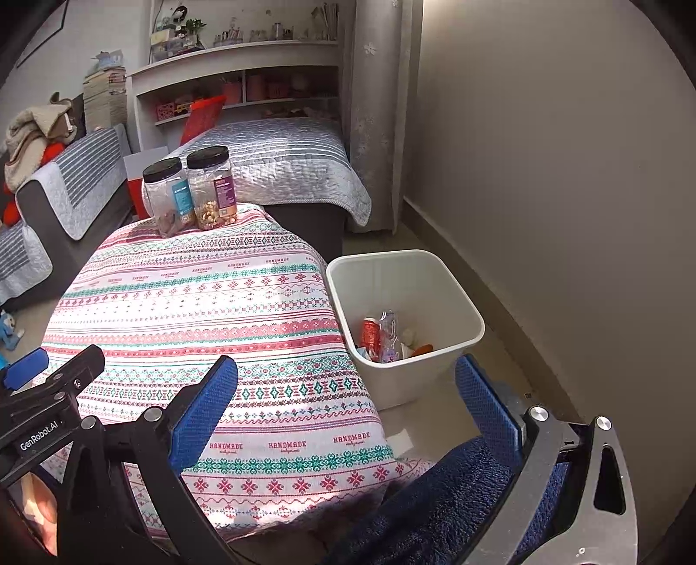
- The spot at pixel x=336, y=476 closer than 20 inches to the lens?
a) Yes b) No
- a) Yes
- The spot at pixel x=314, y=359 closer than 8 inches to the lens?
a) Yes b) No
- b) No
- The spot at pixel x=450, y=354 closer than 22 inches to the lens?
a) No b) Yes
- b) Yes
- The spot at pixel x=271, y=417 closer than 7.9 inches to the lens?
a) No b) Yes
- a) No
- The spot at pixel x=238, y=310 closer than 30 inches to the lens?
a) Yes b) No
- a) Yes
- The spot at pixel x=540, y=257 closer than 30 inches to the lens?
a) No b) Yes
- b) Yes
